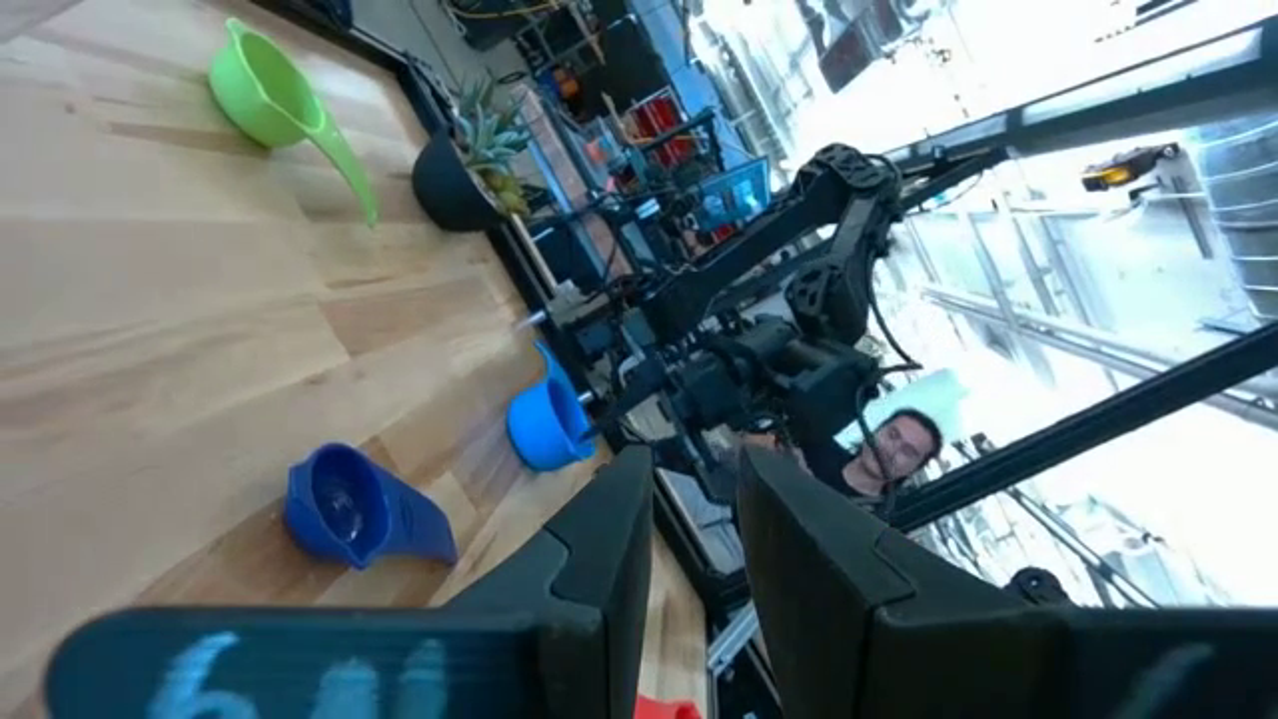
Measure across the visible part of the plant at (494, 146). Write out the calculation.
Real size ≈ 6.3 cm
Edges: (460, 146), (526, 146)
Size in the image = 526 - 460 = 66 px
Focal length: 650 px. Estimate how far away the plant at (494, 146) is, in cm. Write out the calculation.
Depth = focal length × real size / size in the image = 650 × 6.3 / 66 = 62.0 cm
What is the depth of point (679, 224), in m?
2.76
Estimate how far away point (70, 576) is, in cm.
19.4
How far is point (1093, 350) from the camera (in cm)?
371.8
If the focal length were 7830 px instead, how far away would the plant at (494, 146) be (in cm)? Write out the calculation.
Depth = focal length × real size / size in the image = 7830 × 6.3 / 66 = 747.4 cm
